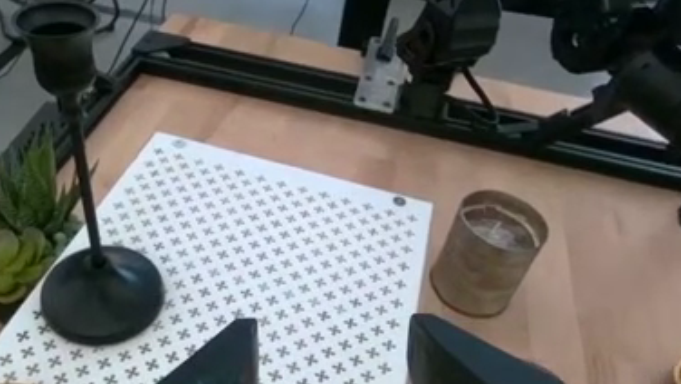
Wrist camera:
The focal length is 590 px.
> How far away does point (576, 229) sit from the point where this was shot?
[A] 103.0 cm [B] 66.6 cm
B
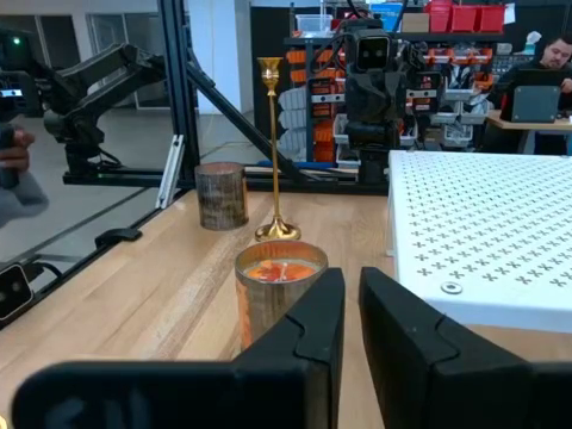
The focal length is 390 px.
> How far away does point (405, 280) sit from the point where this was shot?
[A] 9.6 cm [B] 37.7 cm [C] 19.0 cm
C
